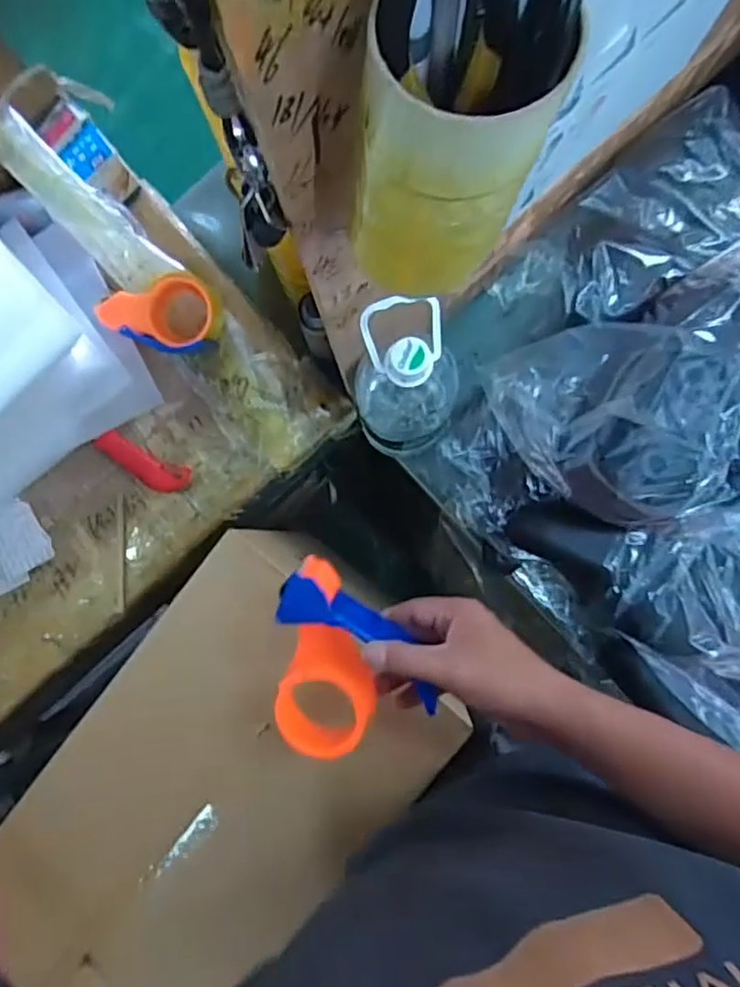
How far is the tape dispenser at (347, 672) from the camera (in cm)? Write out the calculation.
Edges: (316, 555), (316, 759)
True span ≈ 16.6 cm
Apparent span = 759 - 555 = 204 px
Focal length ≈ 630 px
Distance = focal length · true span / apparent span = 630 · 16.6 / 204 = 51.3 cm
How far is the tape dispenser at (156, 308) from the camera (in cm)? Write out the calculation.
Edges: (95, 312), (215, 312)
True span ≈ 14.4 cm
Apparent span = 215 - 95 = 120 px
Distance = focal length · true span / apparent span = 630 · 14.4 / 120 = 75.6 cm
